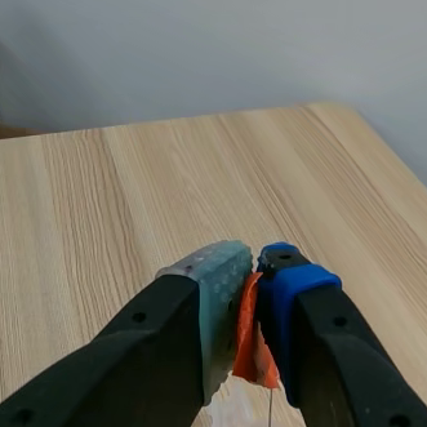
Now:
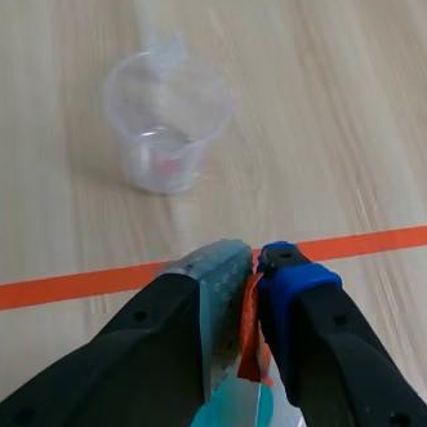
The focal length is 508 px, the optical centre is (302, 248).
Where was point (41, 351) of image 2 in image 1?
out of view
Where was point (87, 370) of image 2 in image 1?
on the gripper
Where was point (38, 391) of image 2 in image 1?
on the gripper
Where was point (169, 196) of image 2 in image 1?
out of view
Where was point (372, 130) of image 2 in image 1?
out of view
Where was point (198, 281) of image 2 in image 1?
on the gripper
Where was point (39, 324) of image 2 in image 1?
out of view
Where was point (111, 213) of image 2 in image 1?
out of view
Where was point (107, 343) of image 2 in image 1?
on the gripper
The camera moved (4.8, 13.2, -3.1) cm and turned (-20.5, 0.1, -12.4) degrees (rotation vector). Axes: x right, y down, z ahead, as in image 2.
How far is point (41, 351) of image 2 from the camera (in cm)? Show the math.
Same point in image 1: out of view, so can't triangulate
Depth by eye ≈ 37.1 cm
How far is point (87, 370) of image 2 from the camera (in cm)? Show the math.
Same point in image 1: it moves with the camera, so can't triangulate
Depth by eye ≈ 7.3 cm
